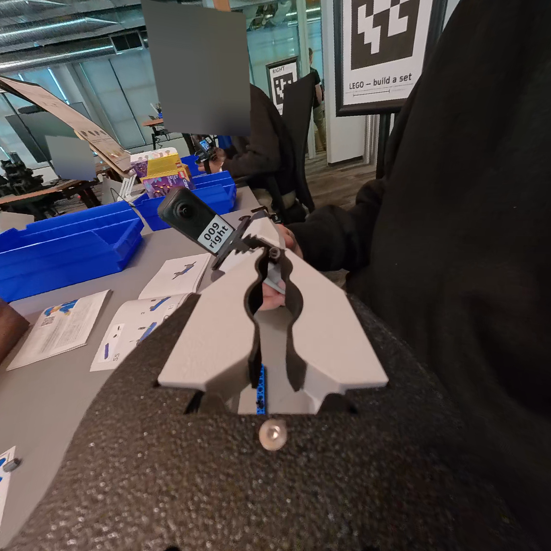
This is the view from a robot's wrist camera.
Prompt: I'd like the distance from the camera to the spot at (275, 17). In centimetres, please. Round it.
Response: approx. 429 centimetres

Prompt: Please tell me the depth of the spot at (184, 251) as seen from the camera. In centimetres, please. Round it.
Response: approx. 53 centimetres

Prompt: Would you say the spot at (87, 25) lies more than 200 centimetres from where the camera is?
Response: yes

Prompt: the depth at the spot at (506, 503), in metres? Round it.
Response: approx. 0.14 metres

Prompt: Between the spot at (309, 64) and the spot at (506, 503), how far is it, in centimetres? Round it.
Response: approx. 508 centimetres

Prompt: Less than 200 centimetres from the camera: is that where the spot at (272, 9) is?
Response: no

